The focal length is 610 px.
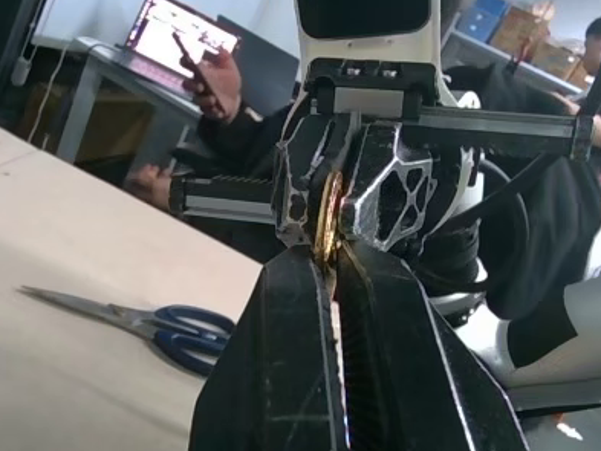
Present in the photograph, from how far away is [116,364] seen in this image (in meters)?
0.39

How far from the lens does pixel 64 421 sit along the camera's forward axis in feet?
1.04

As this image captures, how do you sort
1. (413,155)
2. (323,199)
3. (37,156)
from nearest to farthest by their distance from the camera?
(323,199) < (413,155) < (37,156)

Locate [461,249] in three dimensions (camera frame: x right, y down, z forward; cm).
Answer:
(7.5, 1.1, 28.7)

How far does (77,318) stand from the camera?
1.340 feet

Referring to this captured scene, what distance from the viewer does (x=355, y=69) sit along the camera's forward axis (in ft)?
0.57

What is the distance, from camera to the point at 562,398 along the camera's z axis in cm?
34.0

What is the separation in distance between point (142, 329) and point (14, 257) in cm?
10.9

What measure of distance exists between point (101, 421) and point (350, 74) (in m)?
0.26

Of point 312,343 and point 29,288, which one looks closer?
point 312,343

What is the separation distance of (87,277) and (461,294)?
28.9 centimetres

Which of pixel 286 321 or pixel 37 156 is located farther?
pixel 37 156

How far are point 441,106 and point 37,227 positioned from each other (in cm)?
40.7

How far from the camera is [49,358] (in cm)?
35.8

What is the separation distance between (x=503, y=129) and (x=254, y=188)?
7.2 cm

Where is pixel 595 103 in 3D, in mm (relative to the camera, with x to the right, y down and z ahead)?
(86, -36, 181)

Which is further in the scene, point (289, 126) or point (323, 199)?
point (289, 126)

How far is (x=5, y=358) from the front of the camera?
0.34 m

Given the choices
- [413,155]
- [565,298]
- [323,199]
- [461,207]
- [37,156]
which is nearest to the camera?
[323,199]

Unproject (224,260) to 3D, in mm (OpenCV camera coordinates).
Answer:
(-80, 36, 626)

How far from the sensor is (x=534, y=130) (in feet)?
0.54

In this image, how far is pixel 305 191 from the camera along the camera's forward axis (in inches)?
5.09

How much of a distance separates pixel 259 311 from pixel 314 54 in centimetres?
13.7
